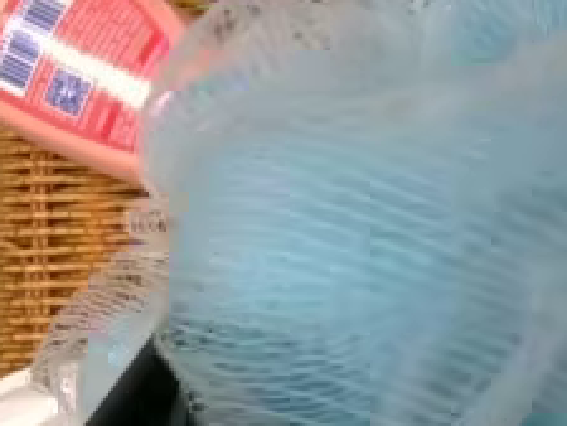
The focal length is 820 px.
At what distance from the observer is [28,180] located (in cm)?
26.3

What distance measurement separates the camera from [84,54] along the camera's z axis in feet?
0.774

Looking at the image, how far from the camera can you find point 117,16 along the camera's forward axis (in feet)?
0.778

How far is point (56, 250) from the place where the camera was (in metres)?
0.257

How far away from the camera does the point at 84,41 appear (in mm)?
237
